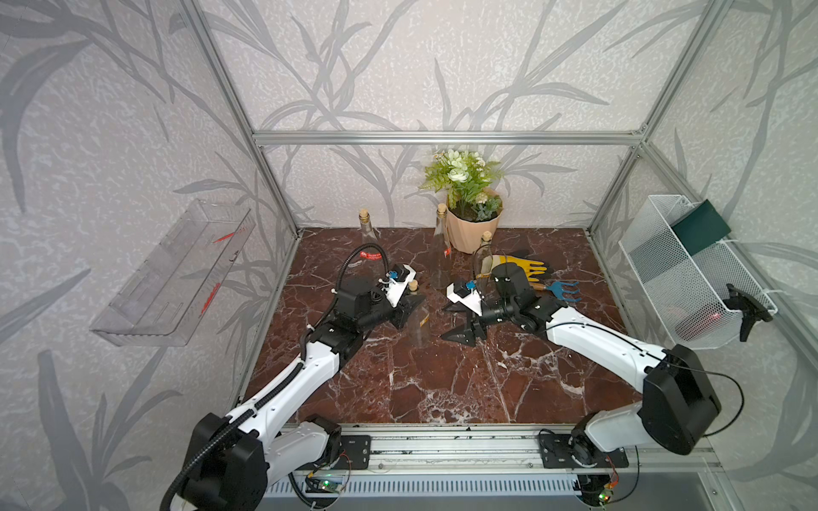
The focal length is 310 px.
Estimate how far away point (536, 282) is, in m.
1.061
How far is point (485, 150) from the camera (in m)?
1.027
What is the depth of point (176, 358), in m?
0.707
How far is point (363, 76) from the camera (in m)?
0.848
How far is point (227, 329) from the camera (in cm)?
87.9
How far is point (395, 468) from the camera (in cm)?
74.1
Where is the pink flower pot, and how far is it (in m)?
(465, 236), 1.057 m
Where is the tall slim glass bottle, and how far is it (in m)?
(440, 254), 0.950 m
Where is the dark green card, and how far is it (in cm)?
(702, 226), 74.5 cm
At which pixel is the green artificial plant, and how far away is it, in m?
(467, 178), 0.963 m
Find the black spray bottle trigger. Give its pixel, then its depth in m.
(753, 310), 0.552 m
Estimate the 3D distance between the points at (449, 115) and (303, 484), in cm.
102.8
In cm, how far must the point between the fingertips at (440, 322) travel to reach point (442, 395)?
23.0
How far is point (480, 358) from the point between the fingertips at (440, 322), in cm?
23.9
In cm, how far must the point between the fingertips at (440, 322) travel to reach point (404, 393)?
24.8
